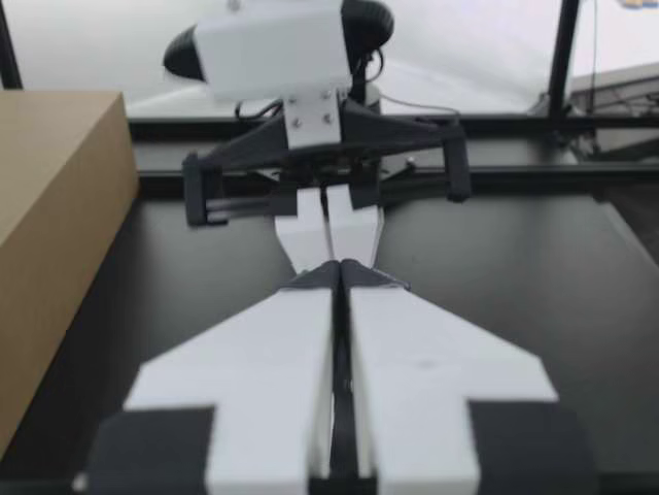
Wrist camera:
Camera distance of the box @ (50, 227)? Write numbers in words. Fifty-two centimetres
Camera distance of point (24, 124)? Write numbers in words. Sixty-two centimetres
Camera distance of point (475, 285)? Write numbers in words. Sixty centimetres
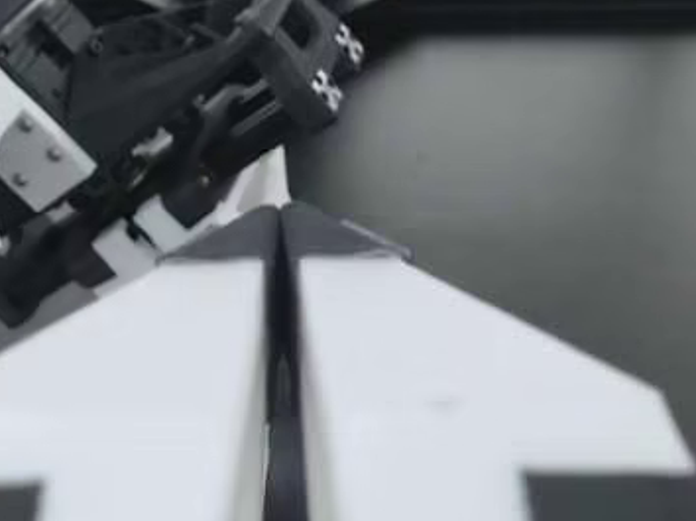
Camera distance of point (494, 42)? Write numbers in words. Seventy-three centimetres
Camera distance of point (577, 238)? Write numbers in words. Fifty-eight centimetres
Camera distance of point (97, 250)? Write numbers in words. Thirty-seven centimetres
